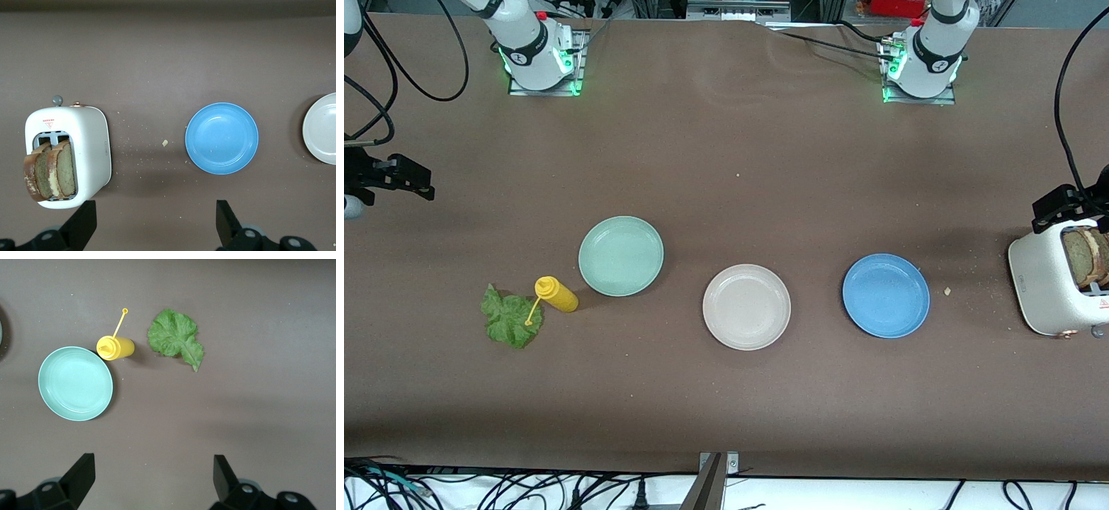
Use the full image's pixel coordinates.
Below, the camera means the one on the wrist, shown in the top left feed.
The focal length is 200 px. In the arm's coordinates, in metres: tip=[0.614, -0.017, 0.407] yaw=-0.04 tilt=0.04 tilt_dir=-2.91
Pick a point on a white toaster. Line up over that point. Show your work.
White toaster: at (92, 152)
Going straight down, the gripper lands at: (172, 135)
Error right in the image ≈ -0.175 m
Error up in the image ≈ -0.018 m
Image right, in the arm's axes = (cos(yaw), sin(yaw)) = (cos(-0.04), sin(-0.04)) = (0.999, -0.040)
Image up, in the arm's axes = (-sin(yaw), cos(yaw)) = (0.040, 0.999)
Move = error right × image right + error up × image up = -0.175 × (0.999, -0.040) + (-0.018) × (0.040, 0.999) = (-0.176, -0.011) m
Target = tip + move = (0.614, -0.017) + (-0.176, -0.011) = (0.438, -0.028) m
Length of the move = √((-0.176)² + (-0.011)²) = 0.176 m
Lined up before the move (within 0.02 m)? 0.176 ≥ 0.02, so no
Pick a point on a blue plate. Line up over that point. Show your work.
Blue plate: at (221, 138)
Going straight down, the gripper lands at: (172, 135)
Error right in the image ≈ 0.139 m
Error up in the image ≈ -0.010 m
Image right, in the arm's axes = (cos(yaw), sin(yaw)) = (cos(-0.04), sin(-0.04)) = (0.999, -0.040)
Image up, in the arm's axes = (-sin(yaw), cos(yaw)) = (0.040, 0.999)
Move = error right × image right + error up × image up = 0.139 × (0.999, -0.040) + (-0.010) × (0.040, 0.999) = (0.138, -0.016) m
Target = tip + move = (0.614, -0.017) + (0.138, -0.016) = (0.752, -0.033) m
Length of the move = √(0.138² + (-0.016)²) = 0.139 m
Lined up before the move (within 0.02 m)? 0.139 ≥ 0.02, so no
